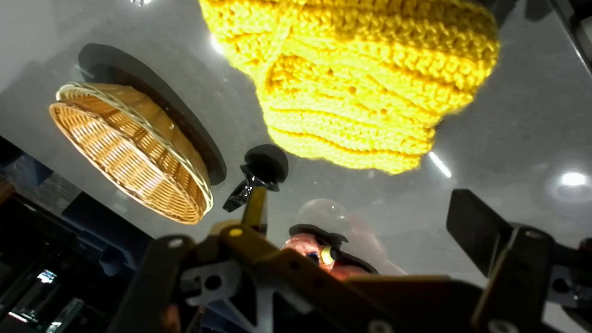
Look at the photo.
Input: Tell me the distance from the camera to the surface at (527,74). [m]
Output: 0.215
Input: Tell me the distance from the viewpoint to the surface at (245,270). [m]
Output: 0.098
Input: Which is more close to camera, the black utensil at (266,162) or the surface at (472,212)?
Output: surface at (472,212)
Input: Please report the distance between the lens and the surface at (183,181). [m]
Output: 0.391
